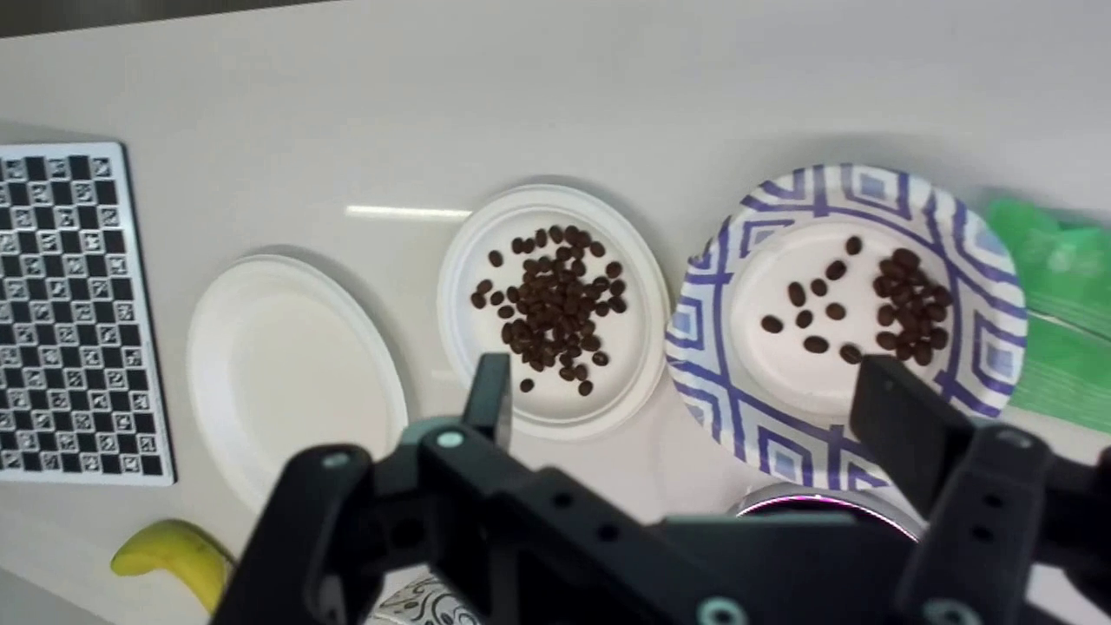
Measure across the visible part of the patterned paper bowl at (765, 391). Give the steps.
Physical size: about 14.9 cm
Edges: (693, 414), (991, 232)
Apparent size = sqrt((991 - 693)^2 + (414 - 232)^2) = 349 px
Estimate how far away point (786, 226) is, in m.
0.305
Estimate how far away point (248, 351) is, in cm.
50.1
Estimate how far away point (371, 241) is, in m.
0.434
